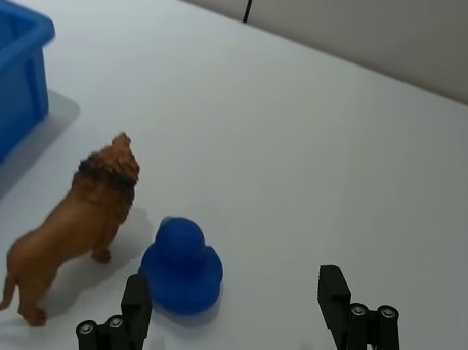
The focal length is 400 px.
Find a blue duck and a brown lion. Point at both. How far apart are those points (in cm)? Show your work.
Blue duck: at (181, 266), depth ~ 21.9 cm
Brown lion: at (79, 229), depth ~ 20.3 cm
Difference across the image ~ 5.5 cm
Depth difference = 21.9 - 20.3 = 1.6 cm
Distance = sqrt(difference across the image**2 + depth difference**2) = sqrt(5.5**2 + 1.6**2) = 5.7 cm
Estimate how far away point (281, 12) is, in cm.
45.1
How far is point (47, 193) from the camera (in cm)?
26.6
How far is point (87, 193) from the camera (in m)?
0.21
